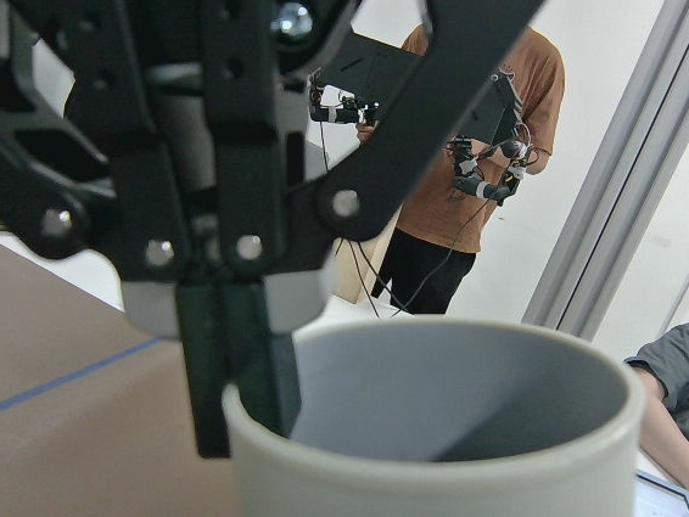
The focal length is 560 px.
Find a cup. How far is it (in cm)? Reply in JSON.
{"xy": [442, 423], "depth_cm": 15.6}
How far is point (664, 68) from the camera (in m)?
0.444
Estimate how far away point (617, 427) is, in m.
0.096
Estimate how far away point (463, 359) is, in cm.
15.4
